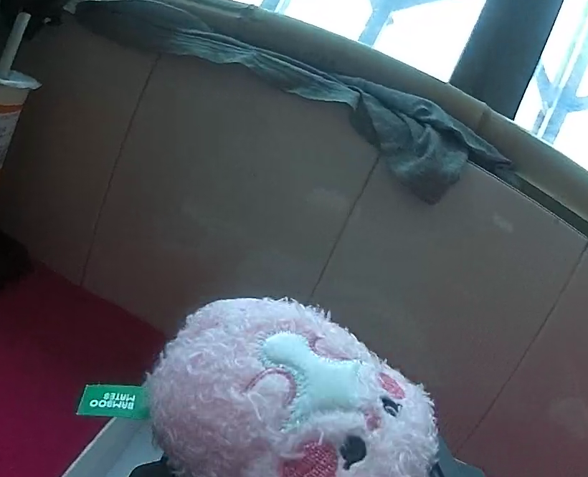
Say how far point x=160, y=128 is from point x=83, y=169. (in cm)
Approximately 8.0 centimeters
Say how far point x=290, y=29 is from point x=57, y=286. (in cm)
Approximately 29.4 centimeters
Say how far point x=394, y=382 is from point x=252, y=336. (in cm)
Approximately 3.3 centimeters
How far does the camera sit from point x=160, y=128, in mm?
Approximately 341 millimeters
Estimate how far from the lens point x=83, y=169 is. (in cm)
Approximately 35.3 centimeters
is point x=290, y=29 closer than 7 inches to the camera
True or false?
False
